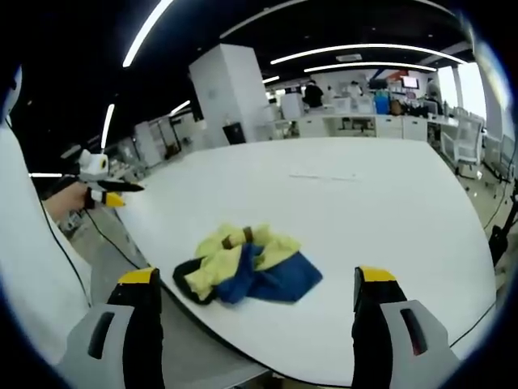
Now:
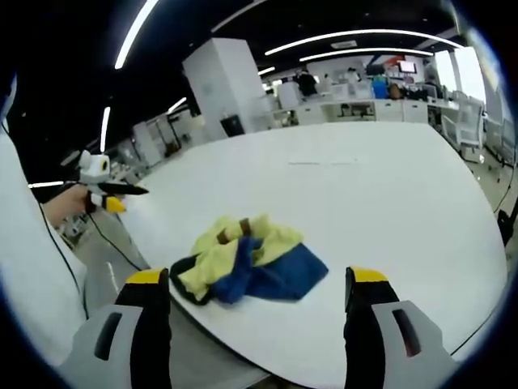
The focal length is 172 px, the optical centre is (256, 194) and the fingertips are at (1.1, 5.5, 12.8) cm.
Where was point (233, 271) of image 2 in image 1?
[236, 274]
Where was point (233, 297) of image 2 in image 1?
[234, 297]
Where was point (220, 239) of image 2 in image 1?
[225, 245]
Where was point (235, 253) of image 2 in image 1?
[239, 258]
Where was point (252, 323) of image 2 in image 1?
[253, 323]
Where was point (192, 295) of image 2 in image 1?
[195, 295]
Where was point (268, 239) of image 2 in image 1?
[268, 246]
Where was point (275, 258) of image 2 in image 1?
[275, 264]
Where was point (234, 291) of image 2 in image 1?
[235, 292]
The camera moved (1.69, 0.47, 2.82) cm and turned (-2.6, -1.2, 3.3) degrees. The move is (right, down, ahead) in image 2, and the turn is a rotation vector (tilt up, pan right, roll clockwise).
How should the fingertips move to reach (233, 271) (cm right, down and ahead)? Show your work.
Same point in image 1: (236, 274)
Lens distortion: too large to triangulate
Depth: about 26.7 cm
Right of the camera: about -3.8 cm
Down from the camera: about 12.8 cm
Offset = (right, down, depth) - fingertips = (-3.8, 12.8, 26.7) - (1.1, 5.5, 12.8) = (-4.9, 7.3, 13.9) cm
Would closing now pinch that exact spot? no
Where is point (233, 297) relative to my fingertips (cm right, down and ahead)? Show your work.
Same point in image 1: (234, 297)
Lens distortion: too large to triangulate
Depth: about 24.3 cm
Right of the camera: about -3.7 cm
Down from the camera: about 16.6 cm
Offset = (right, down, depth) - fingertips = (-3.7, 16.6, 24.3) - (1.1, 5.5, 12.8) = (-4.8, 11.1, 11.5) cm
Would closing now pinch that exact spot? no
